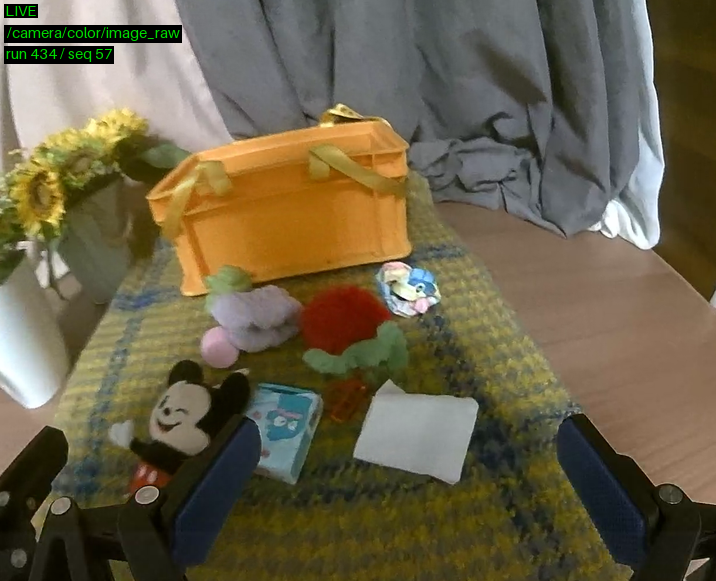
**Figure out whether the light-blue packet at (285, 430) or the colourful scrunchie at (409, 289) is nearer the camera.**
light-blue packet

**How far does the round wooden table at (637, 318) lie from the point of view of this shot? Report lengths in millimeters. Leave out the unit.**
315

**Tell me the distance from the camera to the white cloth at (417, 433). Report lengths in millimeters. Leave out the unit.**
233

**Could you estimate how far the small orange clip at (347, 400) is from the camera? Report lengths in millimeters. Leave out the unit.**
275

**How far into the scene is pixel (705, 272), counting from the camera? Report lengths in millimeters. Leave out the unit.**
318

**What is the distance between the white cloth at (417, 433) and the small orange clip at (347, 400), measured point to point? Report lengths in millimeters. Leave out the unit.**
65

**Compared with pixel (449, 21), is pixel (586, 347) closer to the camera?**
yep

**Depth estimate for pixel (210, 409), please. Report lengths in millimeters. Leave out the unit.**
237

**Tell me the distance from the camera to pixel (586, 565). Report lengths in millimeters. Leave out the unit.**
140

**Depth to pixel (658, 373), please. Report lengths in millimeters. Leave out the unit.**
251

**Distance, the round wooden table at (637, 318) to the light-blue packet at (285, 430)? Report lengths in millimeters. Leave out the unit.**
377

